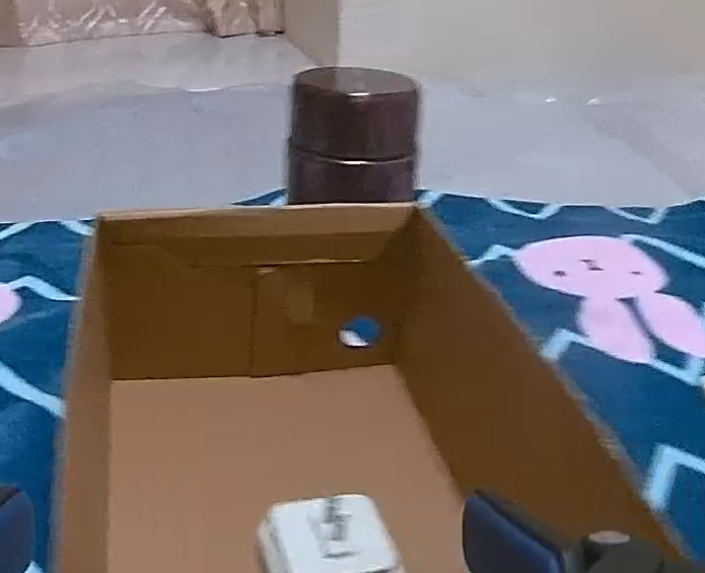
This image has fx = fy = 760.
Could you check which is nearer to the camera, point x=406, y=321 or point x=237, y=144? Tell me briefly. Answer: Closer: point x=406, y=321
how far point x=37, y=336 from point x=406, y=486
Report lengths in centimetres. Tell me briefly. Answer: roughly 30.7cm
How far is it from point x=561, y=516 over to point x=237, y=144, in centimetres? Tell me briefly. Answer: About 78.9cm, straight-line.
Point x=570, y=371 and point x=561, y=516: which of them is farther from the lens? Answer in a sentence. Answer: Point x=570, y=371 is deeper.
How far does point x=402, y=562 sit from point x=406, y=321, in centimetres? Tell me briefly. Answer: Approximately 18.5cm.
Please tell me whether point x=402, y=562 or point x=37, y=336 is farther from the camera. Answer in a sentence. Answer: I'd go with point x=37, y=336.
